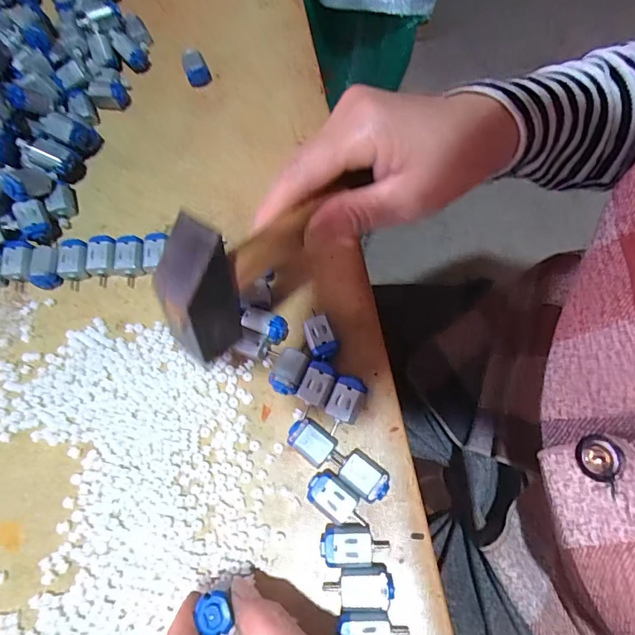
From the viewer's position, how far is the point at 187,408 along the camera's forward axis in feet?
0.943

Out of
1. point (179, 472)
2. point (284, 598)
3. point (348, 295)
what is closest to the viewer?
point (284, 598)

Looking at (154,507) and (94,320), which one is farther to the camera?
(94,320)

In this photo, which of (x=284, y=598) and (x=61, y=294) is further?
(x=61, y=294)

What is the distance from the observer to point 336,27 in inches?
19.26

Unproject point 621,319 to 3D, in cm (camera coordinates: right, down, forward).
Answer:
(16.6, 0.1, 25.1)

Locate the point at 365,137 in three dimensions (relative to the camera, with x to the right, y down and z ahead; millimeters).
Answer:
(22, -84, 215)

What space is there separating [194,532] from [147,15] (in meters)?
0.444

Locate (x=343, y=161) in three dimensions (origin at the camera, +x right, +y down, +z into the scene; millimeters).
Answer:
(13, -75, 221)

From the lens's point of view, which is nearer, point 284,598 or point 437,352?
point 284,598

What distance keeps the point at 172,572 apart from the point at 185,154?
0.293 meters

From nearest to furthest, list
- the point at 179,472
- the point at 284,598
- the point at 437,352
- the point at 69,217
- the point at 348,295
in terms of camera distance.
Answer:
the point at 284,598, the point at 179,472, the point at 348,295, the point at 69,217, the point at 437,352

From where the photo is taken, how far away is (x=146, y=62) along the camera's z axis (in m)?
0.397

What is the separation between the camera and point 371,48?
0.513 m

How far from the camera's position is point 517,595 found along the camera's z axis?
30.9cm

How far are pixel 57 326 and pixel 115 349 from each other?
0.157 feet

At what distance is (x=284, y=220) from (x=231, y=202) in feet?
0.454

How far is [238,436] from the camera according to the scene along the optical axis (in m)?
0.280

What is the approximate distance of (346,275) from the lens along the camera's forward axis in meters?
0.315

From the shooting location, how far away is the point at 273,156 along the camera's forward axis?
1.185 ft

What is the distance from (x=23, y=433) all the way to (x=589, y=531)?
33.0 cm

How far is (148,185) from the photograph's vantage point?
1.162 feet

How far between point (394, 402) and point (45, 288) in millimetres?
252
